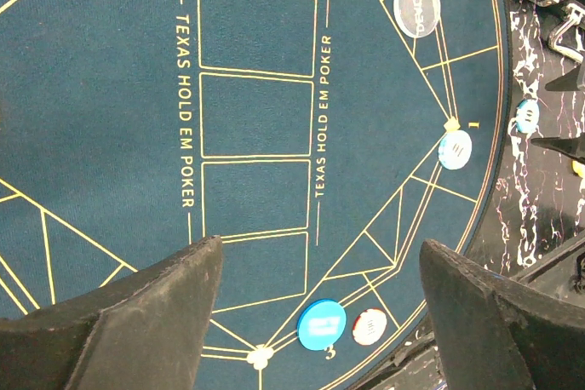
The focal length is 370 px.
Q: how wide the blue button disc at pixel (322, 321) is?
A: 5.0 cm
